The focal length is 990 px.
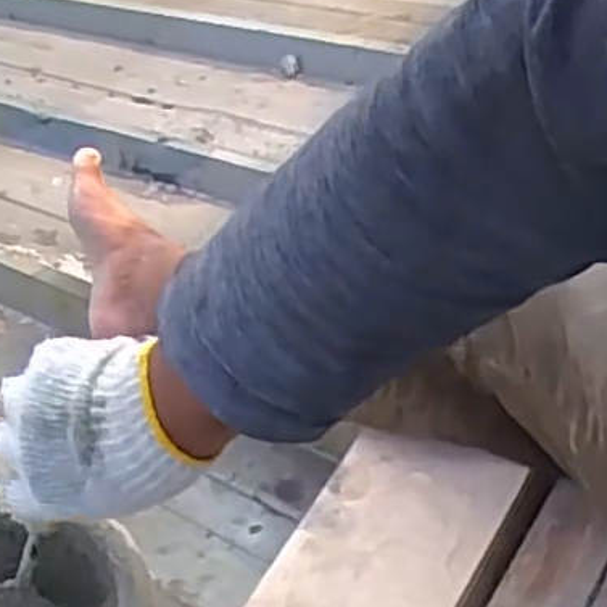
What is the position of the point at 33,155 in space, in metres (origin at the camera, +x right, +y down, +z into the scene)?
(-0.352, -0.193, 1.280)

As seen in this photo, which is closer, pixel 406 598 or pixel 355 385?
pixel 355 385

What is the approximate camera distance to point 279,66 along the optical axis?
133.7cm

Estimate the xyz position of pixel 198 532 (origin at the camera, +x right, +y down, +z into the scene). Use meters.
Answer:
(-0.086, 0.188, 0.799)

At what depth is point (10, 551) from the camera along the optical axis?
65.4cm

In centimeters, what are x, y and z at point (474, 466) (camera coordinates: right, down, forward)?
(11.7, 11.2, 68.3)

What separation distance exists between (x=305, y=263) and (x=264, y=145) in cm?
84.5

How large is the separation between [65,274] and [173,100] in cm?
40.7

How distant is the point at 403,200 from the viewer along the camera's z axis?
1.143 feet

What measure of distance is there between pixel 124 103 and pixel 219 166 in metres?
0.289

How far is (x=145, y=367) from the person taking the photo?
0.462m

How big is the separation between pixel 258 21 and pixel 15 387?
0.996 metres

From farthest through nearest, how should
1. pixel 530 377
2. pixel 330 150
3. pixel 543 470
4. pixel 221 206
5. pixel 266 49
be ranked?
pixel 266 49
pixel 221 206
pixel 543 470
pixel 530 377
pixel 330 150

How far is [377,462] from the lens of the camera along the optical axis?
71.1 cm

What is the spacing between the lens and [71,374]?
0.485 meters

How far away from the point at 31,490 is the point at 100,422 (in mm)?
61

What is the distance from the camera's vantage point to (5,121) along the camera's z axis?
133.4cm

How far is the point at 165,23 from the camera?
1.457 metres

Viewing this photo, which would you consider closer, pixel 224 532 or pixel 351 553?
pixel 351 553

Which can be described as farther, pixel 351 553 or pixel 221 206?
pixel 221 206

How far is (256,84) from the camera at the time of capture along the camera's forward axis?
1.325 meters

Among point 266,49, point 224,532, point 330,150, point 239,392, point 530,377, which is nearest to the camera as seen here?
point 330,150

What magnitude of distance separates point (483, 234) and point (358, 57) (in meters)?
0.971
